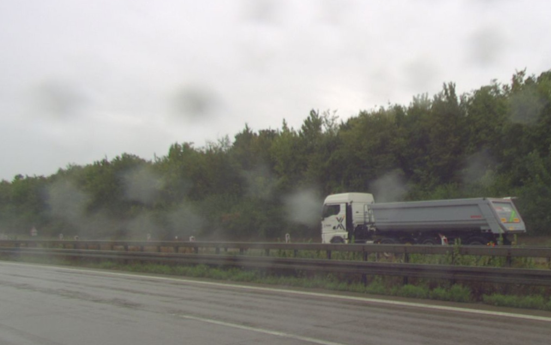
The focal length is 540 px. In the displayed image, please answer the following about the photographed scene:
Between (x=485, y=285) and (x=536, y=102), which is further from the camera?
(x=536, y=102)

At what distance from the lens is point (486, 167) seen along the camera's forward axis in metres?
41.1

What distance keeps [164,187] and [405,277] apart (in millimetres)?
64499

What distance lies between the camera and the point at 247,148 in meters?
64.8

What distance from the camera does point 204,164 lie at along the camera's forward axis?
69.5 metres

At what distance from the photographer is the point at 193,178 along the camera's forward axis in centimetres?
6953

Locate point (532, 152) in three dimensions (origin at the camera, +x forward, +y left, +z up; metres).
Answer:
(34.63, -17.16, 1.41)

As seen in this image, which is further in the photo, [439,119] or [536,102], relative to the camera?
[439,119]

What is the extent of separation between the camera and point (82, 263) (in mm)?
25485

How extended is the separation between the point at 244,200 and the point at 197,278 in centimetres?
4565

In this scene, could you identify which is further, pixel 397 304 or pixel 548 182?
pixel 548 182

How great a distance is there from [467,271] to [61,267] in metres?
18.4

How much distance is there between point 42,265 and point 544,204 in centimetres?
2273

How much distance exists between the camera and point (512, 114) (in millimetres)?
37309

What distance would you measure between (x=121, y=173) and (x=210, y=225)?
26740mm

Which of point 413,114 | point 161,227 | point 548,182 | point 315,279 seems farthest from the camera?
point 161,227

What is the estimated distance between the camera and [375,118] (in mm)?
47708

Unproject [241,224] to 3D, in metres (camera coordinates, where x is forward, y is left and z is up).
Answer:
(57.62, 3.51, -5.29)

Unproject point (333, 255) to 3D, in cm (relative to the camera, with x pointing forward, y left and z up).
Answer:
(1395, -151, -209)

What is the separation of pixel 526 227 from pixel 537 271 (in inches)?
531

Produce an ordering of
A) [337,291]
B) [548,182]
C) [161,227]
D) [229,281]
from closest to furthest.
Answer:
1. [337,291]
2. [229,281]
3. [548,182]
4. [161,227]

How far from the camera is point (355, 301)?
1021 centimetres

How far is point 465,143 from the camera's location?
43.1m
